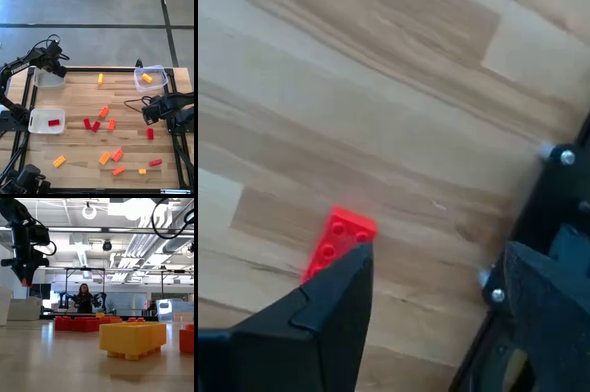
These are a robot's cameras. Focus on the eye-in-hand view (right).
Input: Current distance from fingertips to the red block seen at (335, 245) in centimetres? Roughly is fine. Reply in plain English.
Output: The red block seen at (335, 245) is 15 cm away.
